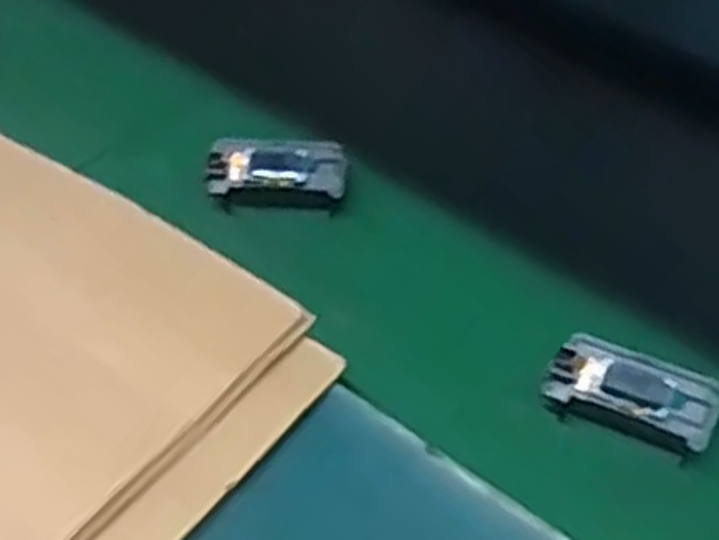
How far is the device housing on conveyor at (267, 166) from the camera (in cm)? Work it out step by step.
Edges: (205, 168), (348, 172)
True span ≈ 7.5 cm
Span in pixels = sqrt((348 - 205)^2 + (172 - 168)^2) = 143 px
Focal length ≈ 1100 px
Distance from the camera = focal length * true span / span in pixels = 1100 * 7.5 / 143 = 57.7 cm
